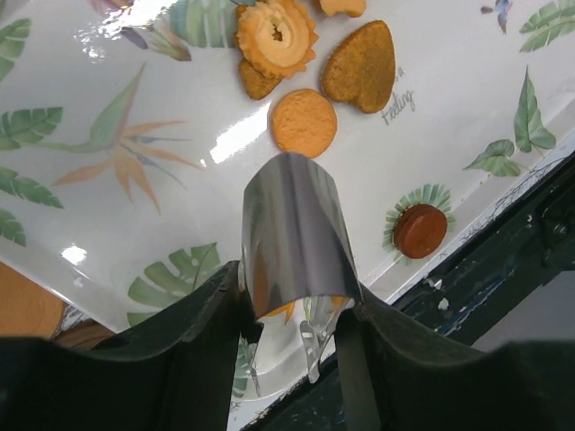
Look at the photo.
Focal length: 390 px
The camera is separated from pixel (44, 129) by 19.8 cm.
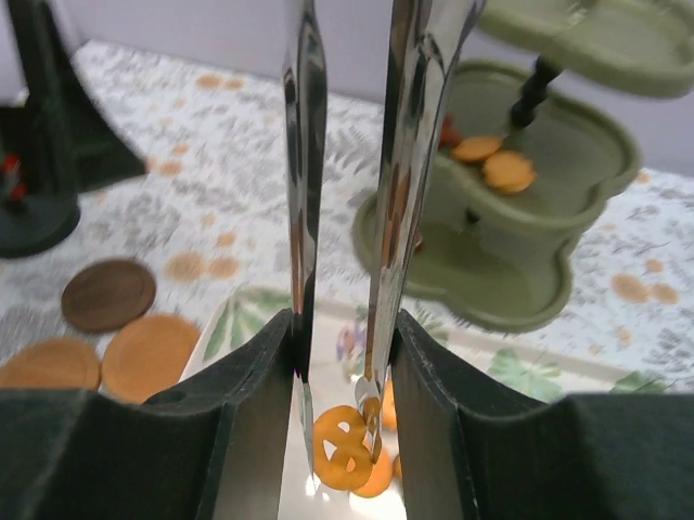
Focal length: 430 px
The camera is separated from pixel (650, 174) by 59.7 cm.
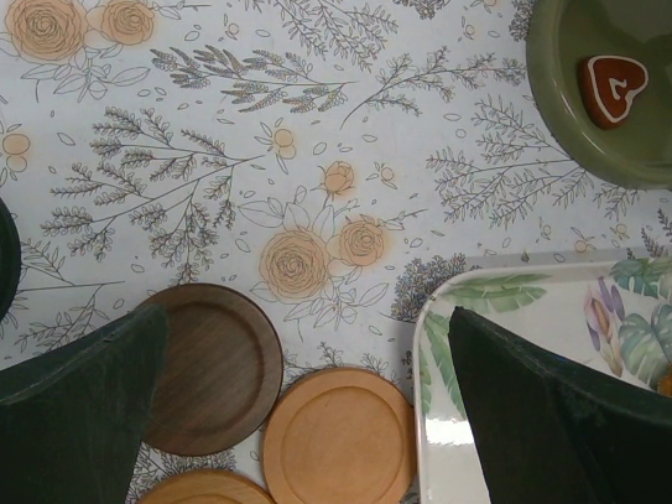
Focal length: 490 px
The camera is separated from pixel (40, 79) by 24.5 cm.
